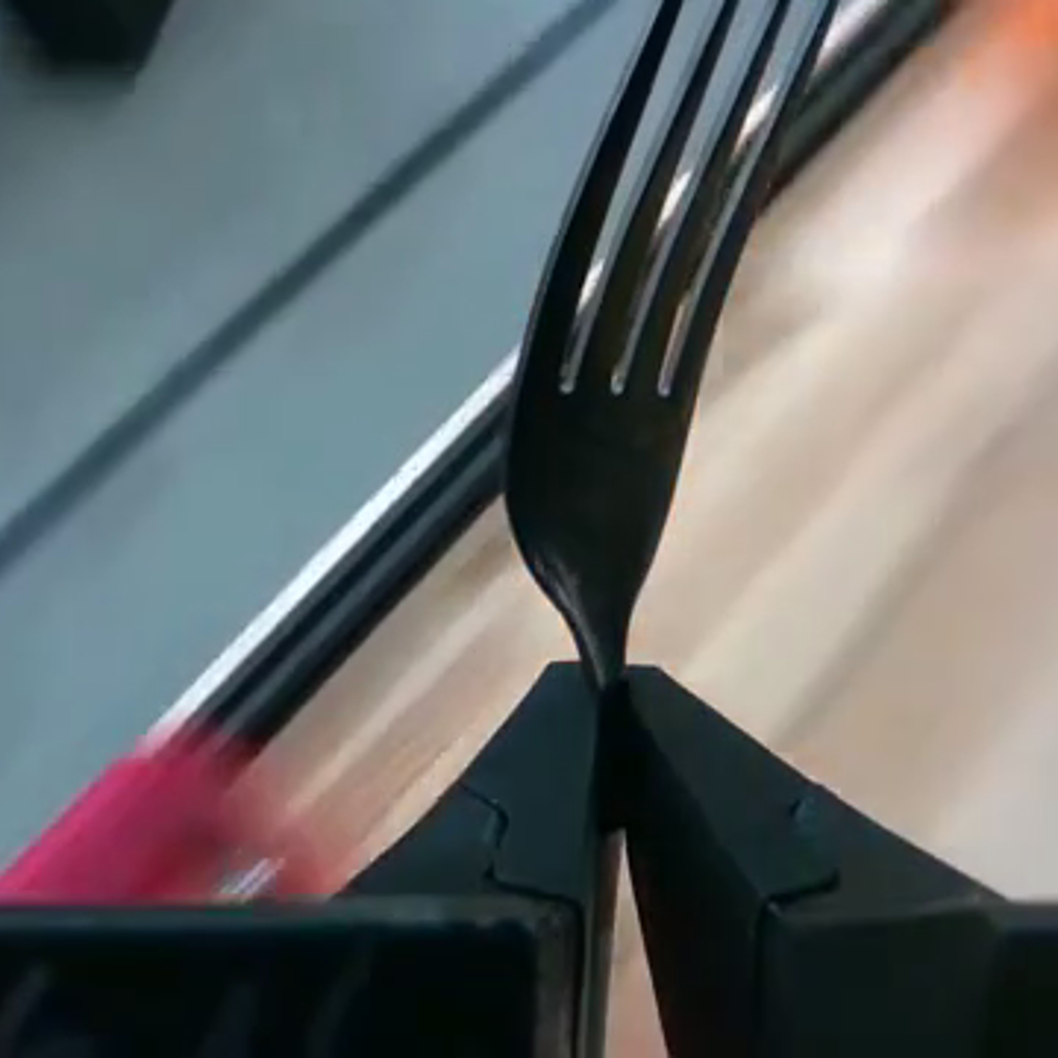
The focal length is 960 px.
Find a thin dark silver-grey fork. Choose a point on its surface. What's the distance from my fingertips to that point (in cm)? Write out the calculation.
Where the fingertips would meet: at (608, 704), depth ≈ 11.0 cm
Thin dark silver-grey fork: at (618, 336), depth ≈ 10.6 cm
Ahead = object depth - fingertip depth = 10.6 - 11.0 = -0.4 cm
Right of the fingertips ≈ 0.1 cm
Down from the fingertips ≈ -4.1 cm
Total distance = √(ahead² + right² + down²) = √((-0.4)² + 0.1² + (-4.1)²) = 4.1 cm
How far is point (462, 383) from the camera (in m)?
1.471
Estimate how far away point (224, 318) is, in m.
1.670
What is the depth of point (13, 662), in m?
1.435
